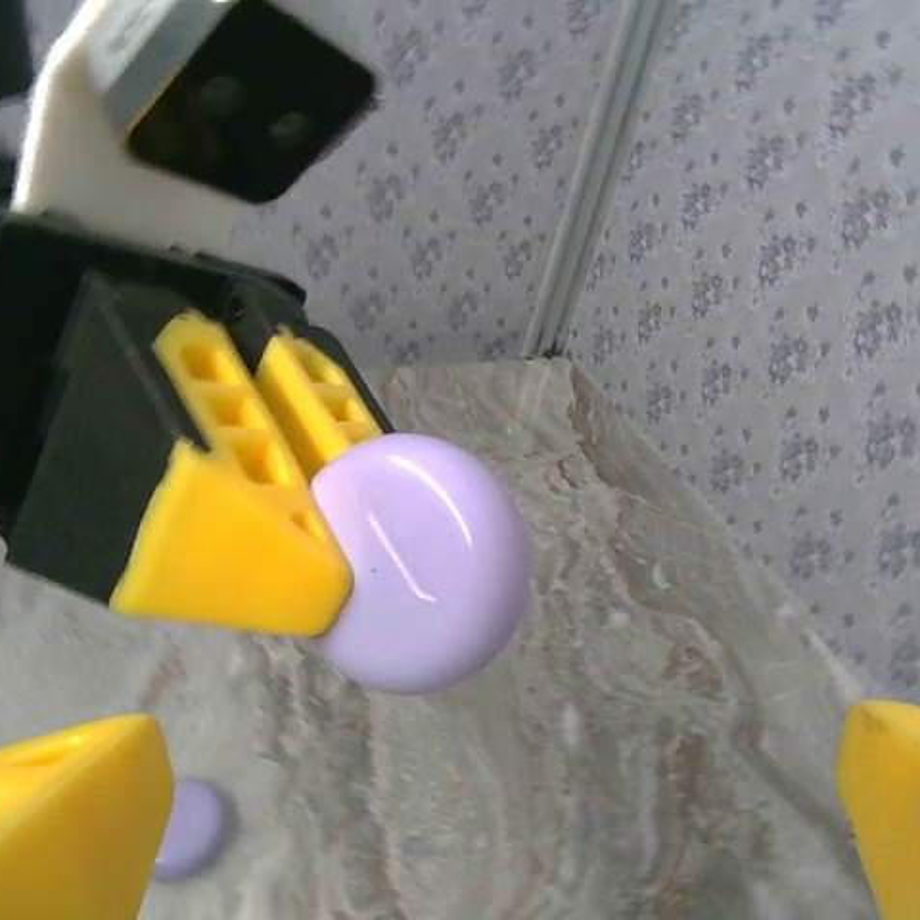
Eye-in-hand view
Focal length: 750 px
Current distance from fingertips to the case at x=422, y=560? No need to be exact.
5 centimetres
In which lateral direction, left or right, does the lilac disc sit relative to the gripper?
left
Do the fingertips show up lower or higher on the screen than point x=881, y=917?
higher
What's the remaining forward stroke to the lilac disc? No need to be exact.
20 centimetres
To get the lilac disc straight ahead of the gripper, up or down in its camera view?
down
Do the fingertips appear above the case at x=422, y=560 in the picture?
no
